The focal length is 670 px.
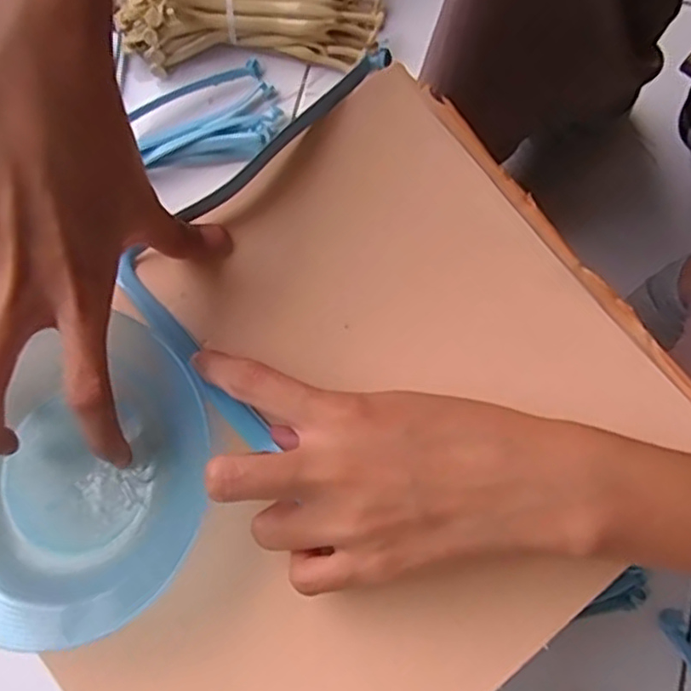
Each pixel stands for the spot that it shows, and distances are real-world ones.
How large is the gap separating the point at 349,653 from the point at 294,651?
2.2 centimetres

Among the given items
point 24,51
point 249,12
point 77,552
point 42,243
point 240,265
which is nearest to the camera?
point 24,51

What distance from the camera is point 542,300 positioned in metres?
0.30

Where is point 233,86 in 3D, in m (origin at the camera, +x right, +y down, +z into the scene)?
(-0.097, -0.221, 0.585)

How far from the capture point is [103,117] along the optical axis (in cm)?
22.2

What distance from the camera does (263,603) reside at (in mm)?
274

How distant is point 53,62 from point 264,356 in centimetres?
13.9

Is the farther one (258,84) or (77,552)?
(258,84)

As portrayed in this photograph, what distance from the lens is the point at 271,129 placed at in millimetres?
576

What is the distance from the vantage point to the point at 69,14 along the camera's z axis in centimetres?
20.0

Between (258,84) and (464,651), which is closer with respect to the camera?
(464,651)

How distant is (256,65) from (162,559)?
1.529 feet

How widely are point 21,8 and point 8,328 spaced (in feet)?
0.34

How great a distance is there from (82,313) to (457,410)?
0.461ft

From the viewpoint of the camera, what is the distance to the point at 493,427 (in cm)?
24.5

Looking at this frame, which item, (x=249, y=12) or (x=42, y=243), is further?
(x=249, y=12)

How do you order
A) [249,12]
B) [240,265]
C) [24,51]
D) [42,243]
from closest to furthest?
[24,51]
[42,243]
[240,265]
[249,12]

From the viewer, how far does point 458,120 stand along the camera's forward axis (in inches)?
12.42

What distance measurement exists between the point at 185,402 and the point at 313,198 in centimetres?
11.0

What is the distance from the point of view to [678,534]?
22.9 centimetres

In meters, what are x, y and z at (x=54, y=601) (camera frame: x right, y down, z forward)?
(-0.112, 0.098, 0.251)

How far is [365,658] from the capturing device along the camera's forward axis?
0.27 m

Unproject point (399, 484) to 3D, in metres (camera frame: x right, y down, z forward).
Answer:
(0.019, 0.050, 0.238)
